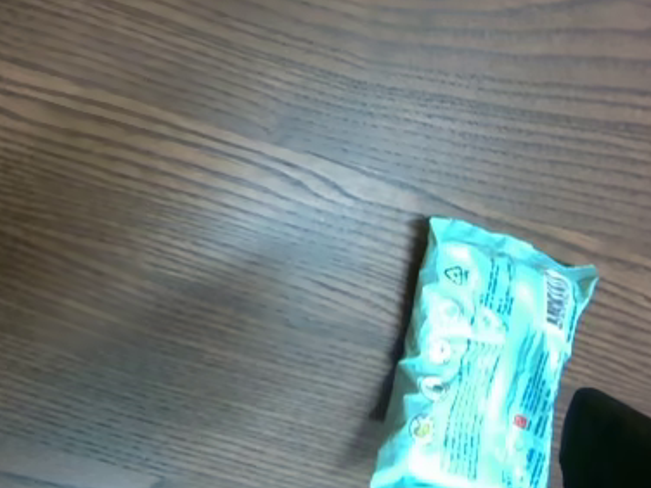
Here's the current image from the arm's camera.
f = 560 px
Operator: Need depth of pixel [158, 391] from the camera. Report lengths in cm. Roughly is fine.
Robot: I'd estimate 26 centimeters.
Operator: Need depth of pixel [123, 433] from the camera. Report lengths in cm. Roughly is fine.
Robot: I'd estimate 25 centimeters.
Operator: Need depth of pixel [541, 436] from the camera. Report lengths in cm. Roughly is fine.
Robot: I'd estimate 26 centimeters.
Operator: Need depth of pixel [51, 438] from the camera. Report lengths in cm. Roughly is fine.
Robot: I'd estimate 25 centimeters.
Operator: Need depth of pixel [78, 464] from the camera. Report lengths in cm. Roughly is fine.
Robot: I'd estimate 25 centimeters.
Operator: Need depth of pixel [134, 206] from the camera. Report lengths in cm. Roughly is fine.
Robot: I'd estimate 25 centimeters.
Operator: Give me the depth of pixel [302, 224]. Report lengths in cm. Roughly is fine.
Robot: Looks like 27 centimeters.
